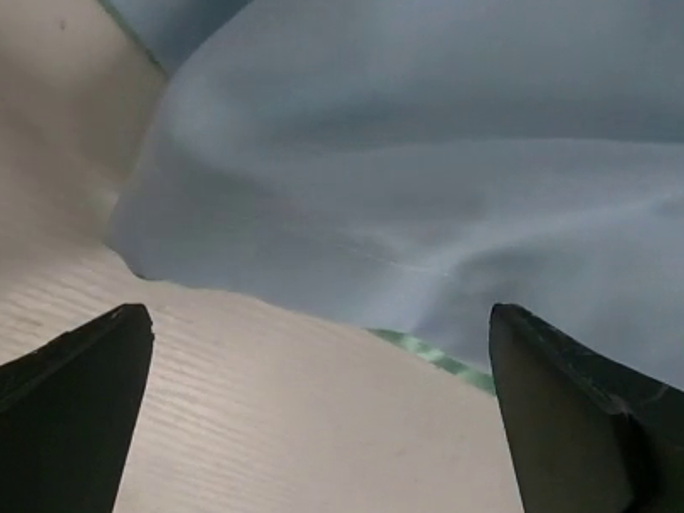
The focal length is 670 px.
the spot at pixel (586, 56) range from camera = 19.0 cm.
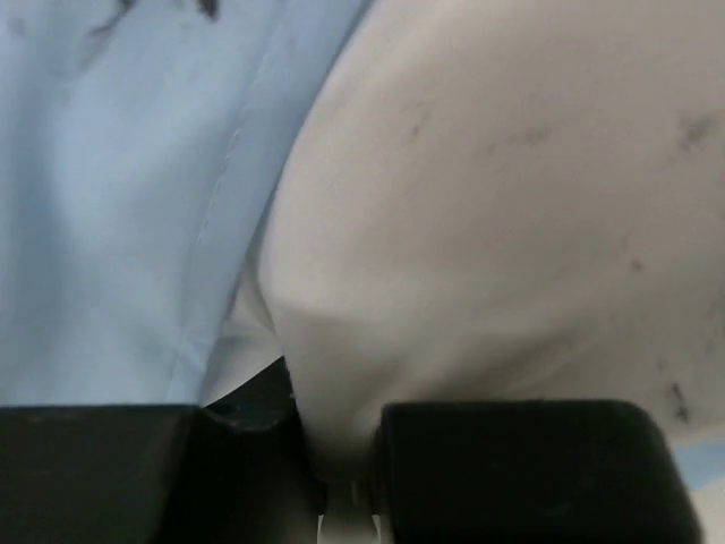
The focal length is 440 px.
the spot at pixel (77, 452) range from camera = 3.2 cm.
